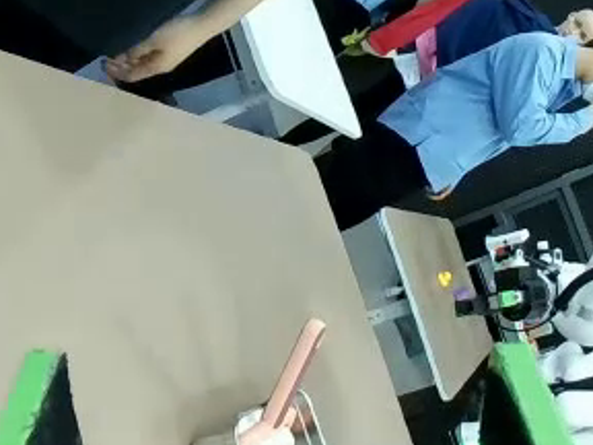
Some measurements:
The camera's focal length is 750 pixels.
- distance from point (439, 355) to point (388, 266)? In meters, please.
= 0.294
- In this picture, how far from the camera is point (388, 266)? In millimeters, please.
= 2053
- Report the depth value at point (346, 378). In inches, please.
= 41.3
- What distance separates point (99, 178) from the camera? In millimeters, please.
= 668
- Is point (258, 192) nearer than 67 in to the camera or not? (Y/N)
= Y.
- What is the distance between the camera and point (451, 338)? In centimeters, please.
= 223.3
